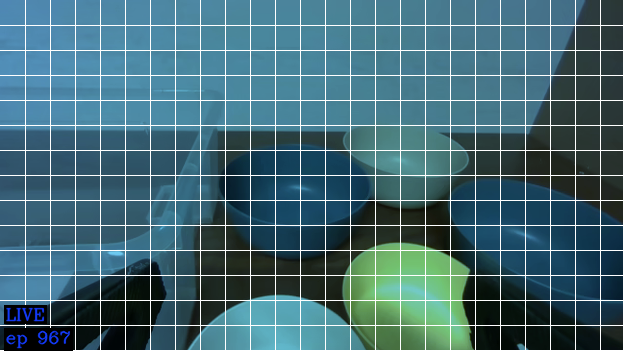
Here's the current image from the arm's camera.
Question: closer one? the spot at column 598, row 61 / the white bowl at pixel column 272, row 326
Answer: the white bowl at pixel column 272, row 326

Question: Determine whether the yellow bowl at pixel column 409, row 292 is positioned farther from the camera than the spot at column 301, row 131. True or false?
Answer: false

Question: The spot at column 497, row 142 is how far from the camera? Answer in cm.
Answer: 61.3 cm

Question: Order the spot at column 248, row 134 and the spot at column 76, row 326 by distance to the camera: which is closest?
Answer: the spot at column 76, row 326

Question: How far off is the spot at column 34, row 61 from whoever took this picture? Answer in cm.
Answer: 50.9 cm

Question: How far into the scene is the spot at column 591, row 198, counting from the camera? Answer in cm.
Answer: 46.1 cm

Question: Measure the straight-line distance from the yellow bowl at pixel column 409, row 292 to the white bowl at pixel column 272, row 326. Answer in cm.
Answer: 13.3 cm

